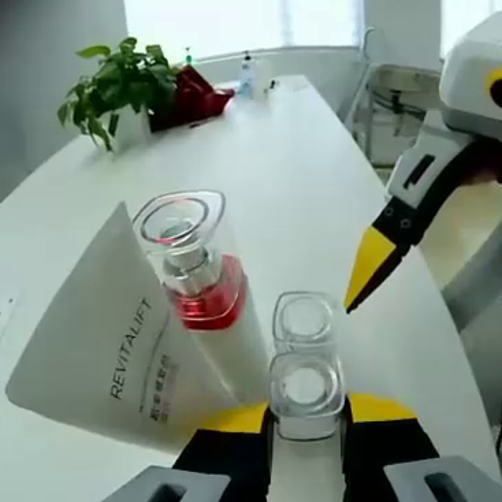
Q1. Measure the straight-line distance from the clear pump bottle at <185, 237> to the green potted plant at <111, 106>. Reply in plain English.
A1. The distance is about 75.2 cm.

